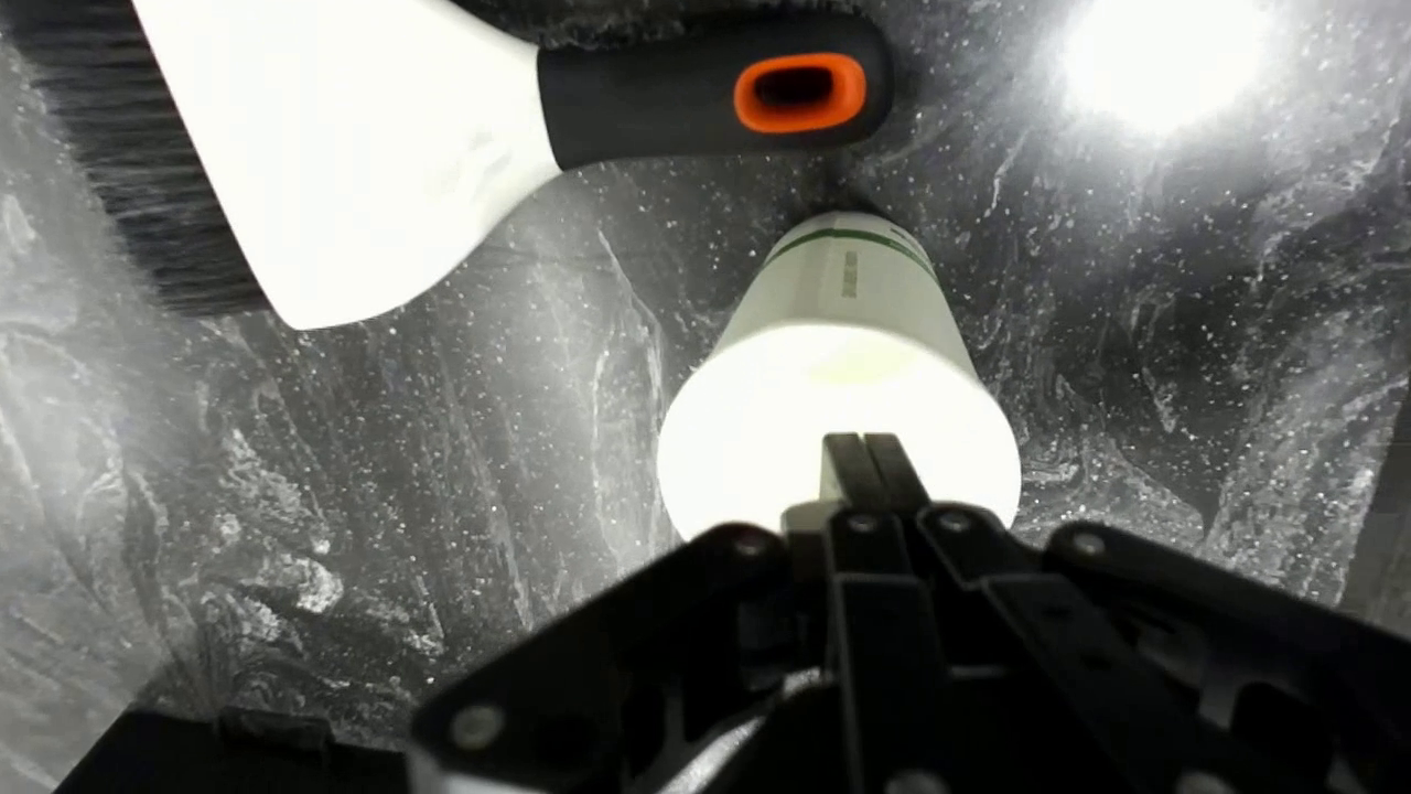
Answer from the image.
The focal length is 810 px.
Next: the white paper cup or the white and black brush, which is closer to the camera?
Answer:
The white paper cup.
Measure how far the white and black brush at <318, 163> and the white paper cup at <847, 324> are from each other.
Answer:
About 7.2 in.
